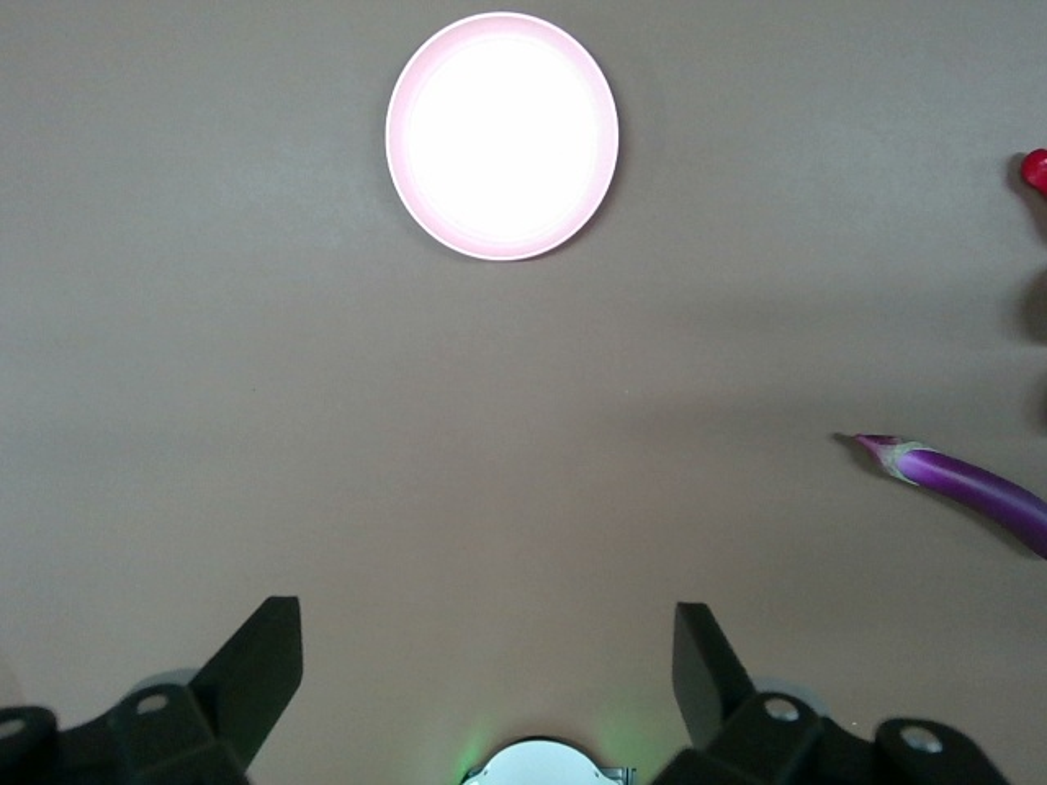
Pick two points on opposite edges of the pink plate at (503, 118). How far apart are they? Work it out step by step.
True span ≈ 19.6 cm
Edge pixels: (386, 136), (617, 136)
Span in pixels = 617 − 386 = 231 px
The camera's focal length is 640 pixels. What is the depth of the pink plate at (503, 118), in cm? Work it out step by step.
Depth = focal length × true span ÷ span in pixels = 640 × 19.6 ÷ 231 = 54.3 cm
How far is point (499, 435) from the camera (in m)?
0.625
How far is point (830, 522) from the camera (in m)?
0.630
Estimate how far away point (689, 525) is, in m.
0.638
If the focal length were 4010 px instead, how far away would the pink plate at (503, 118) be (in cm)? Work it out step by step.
Depth = focal length × true span ÷ span in pixels = 4010 × 19.6 ÷ 231 = 340.2 cm
